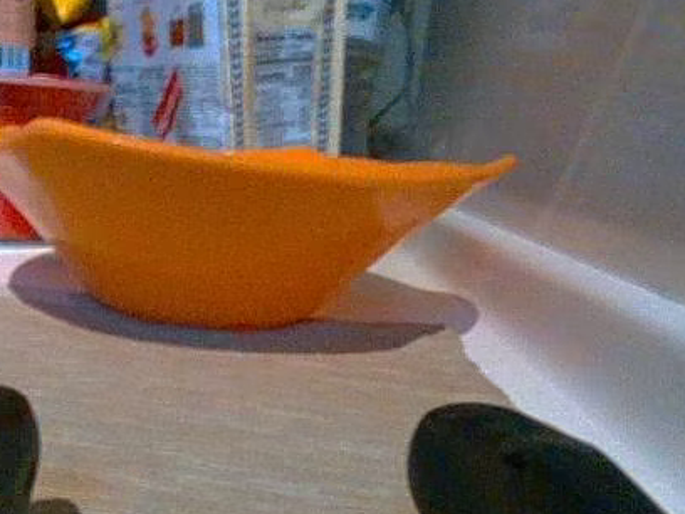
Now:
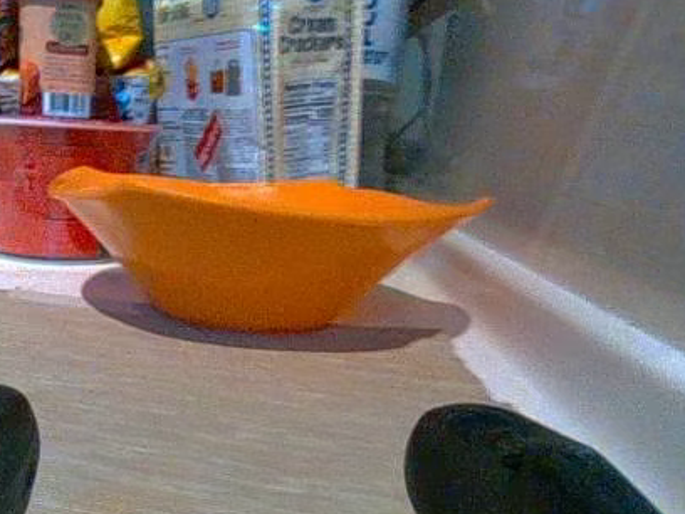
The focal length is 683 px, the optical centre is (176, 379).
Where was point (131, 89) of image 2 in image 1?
[81, 48]
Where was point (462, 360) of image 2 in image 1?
[469, 358]
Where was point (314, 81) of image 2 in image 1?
[290, 32]
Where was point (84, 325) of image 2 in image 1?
[5, 319]
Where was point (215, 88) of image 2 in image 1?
[175, 40]
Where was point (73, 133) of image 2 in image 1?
[5, 90]
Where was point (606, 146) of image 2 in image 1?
[669, 88]
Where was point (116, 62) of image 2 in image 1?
[63, 16]
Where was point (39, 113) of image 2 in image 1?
out of view
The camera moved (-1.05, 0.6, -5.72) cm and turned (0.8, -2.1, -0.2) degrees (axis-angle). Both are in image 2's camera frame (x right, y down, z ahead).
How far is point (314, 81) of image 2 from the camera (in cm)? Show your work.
Same point in image 1: (290, 32)
Lens distortion: small
Without the rotation = (290, 32) rotated by (-0.8, 2.1, 0.2) degrees = (316, 42)
Disparity in y = 42 - 81 = -39 px
Pixels from centre = 42 - 379 = -337 px
Depth = (focal length × move down - pixels from centre × move ahead) / disparity = (683 × 0.6 - (-337) × (-5.72)) / (-39) = (409.8 - 1927.64) / (-39) = -1517.84 / (-39) = 38.9 cm
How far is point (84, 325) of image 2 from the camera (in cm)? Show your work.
Same point in image 1: (5, 319)
Lens distortion: small
Without the rotation = (5, 319) rotated by (-0.8, 2.1, 0.2) degrees = (32, 329)
Disparity in x = 32 - 84 = -52 px
Pixels from centre = 32 - 176 = -144 px
Depth = (focal length × move right - pixels from centre × move ahead) / disparity = (683 × (-1.05) - (-144) × (-5.72)) / (-52) = (-717.15 - 823.68) / (-52) = -1540.83 / (-52) = 29.6 cm
